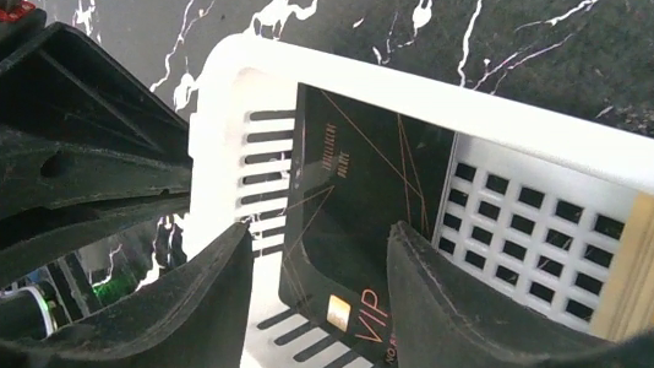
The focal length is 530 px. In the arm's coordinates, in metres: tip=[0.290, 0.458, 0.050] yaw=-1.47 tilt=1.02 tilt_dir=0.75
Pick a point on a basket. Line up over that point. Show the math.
Basket: pixel (578, 189)
Going straight down, the gripper lands at: (363, 220)
Gap right in the image ≈ 0.060 m
Gap up in the image ≈ 0.016 m
Image right, in the arm's axes = (cos(yaw), sin(yaw)) = (cos(-1.47), sin(-1.47)) = (0.101, -0.995)
Image up, in the arm's axes = (-sin(yaw), cos(yaw)) = (0.995, 0.101)
Move = gap right · image right + gap up · image up = 0.060 · (0.101, -0.995) + 0.016 · (0.995, 0.101) = (0.022, -0.058) m
New position = tip + move = (0.290, 0.458) + (0.022, -0.058) = (0.312, 0.400) m
Length of the move = √(0.022² + (-0.058)²) = 0.062 m
Lined up already (within 0.02 m)? 0.062 ≥ 0.02, so no
